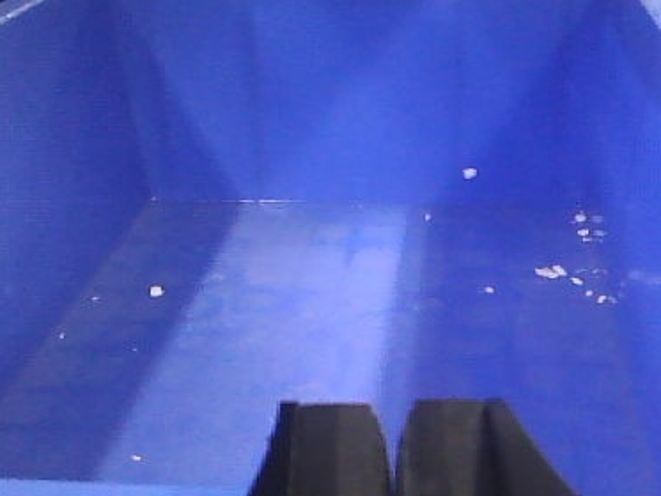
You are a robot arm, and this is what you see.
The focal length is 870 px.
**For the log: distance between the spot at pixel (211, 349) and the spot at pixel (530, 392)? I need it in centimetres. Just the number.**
17.0

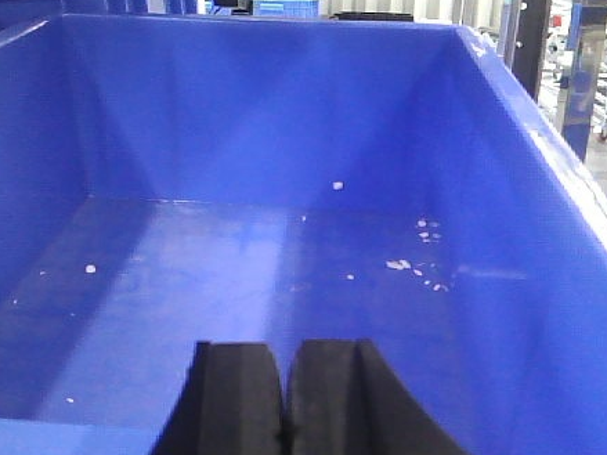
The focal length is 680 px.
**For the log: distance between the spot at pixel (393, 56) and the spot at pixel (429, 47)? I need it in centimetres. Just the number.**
2.9

